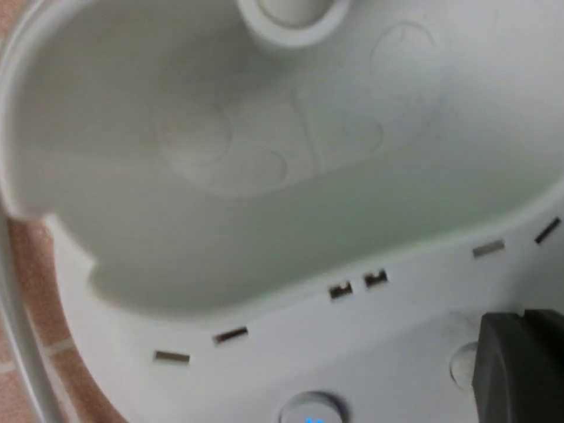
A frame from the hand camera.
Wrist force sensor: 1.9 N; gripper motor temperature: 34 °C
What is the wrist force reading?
The wrist force sensor reads 1.9 N.

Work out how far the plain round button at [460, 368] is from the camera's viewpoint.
12.8cm

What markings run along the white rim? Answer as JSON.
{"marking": "short dark rectangular slots"}

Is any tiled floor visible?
Yes, reddish-brown tiles show along the left side.

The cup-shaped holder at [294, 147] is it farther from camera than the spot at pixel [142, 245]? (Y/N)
Y

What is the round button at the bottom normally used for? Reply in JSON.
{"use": "pressing to control a device"}

